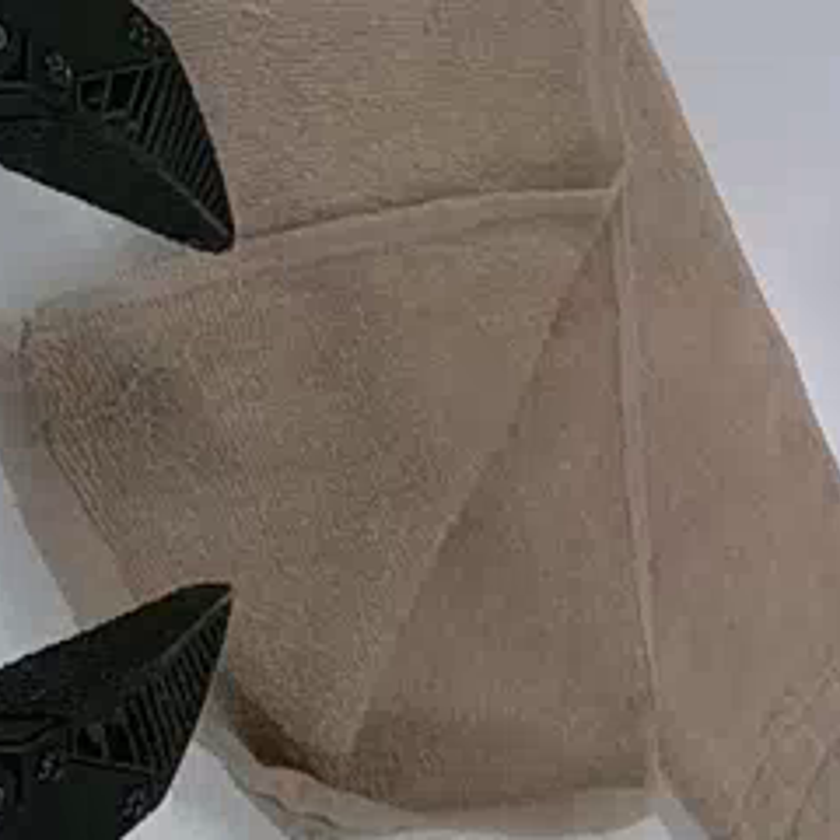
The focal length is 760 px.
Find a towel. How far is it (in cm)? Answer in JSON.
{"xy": [435, 418], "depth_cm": 26.1}
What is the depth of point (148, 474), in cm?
22.3
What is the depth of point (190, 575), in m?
0.231
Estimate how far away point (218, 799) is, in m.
0.238
